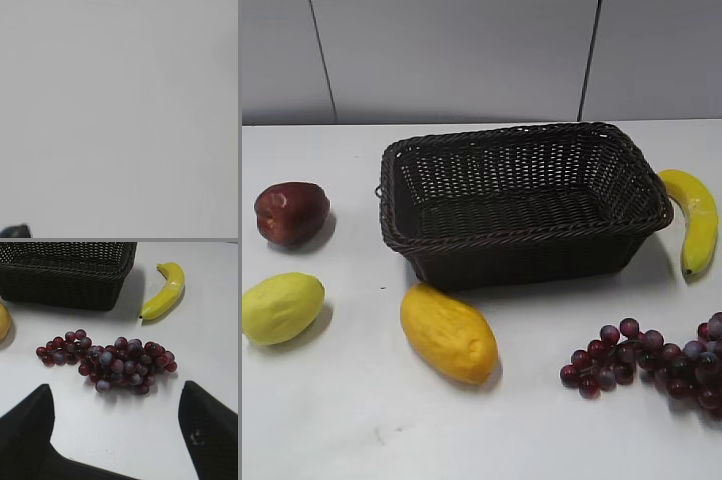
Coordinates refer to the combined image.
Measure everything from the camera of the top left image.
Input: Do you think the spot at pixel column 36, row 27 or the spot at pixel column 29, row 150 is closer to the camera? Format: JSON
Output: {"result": "spot at pixel column 29, row 150"}
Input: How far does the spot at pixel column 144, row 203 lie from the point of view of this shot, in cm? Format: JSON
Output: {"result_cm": 37.4}
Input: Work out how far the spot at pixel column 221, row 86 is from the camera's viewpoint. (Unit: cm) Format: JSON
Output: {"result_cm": 44.7}
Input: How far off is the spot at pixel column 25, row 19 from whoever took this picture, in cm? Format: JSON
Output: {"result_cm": 50.1}
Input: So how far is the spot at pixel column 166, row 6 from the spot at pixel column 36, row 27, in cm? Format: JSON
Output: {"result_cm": 12.4}
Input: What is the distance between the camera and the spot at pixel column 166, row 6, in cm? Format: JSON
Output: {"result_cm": 51.4}
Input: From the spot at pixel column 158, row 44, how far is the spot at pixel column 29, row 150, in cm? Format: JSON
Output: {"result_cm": 15.5}
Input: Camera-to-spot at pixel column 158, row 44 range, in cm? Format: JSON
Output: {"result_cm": 47.9}
